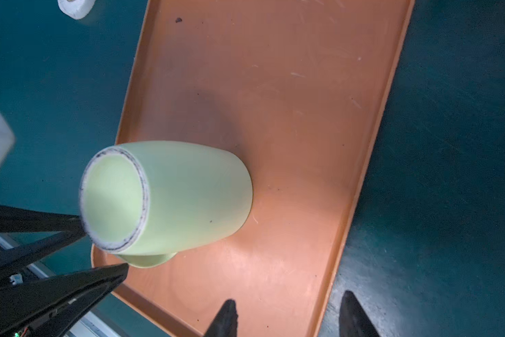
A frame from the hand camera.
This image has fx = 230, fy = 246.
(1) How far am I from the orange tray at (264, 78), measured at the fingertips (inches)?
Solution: 7.4
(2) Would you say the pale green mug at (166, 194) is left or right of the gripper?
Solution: left
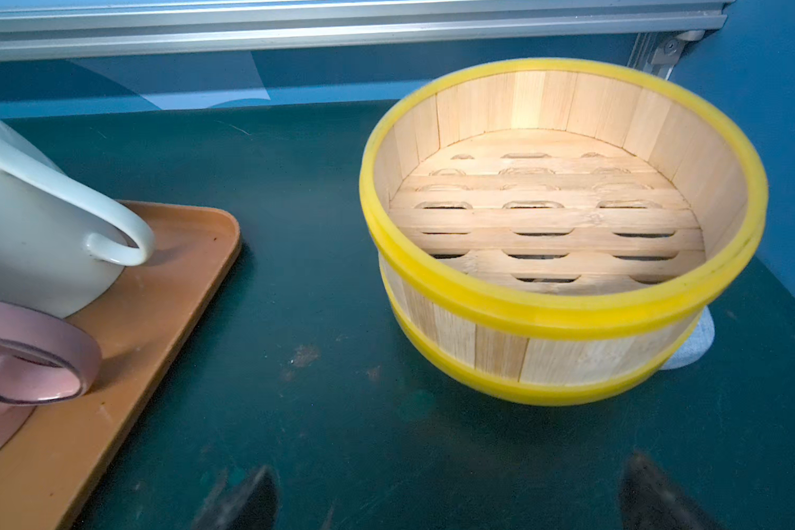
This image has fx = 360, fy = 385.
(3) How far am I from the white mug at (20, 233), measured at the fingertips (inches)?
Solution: 9.0
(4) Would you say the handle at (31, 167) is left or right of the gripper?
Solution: left
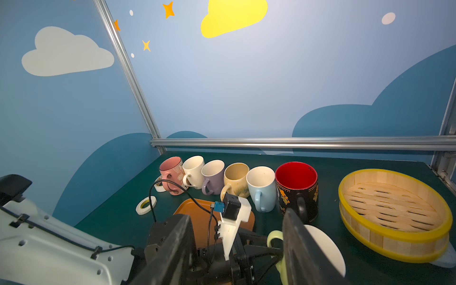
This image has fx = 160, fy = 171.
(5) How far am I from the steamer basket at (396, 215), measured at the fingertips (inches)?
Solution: 16.8
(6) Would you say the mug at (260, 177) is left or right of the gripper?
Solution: right
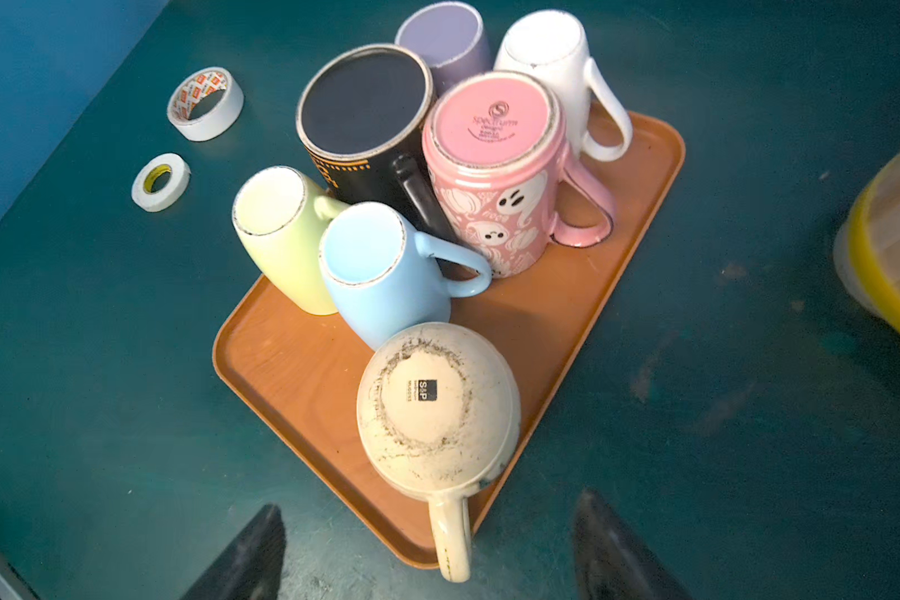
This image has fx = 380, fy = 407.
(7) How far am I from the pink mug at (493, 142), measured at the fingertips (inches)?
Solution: 7.9
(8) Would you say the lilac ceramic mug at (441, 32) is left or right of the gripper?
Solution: right
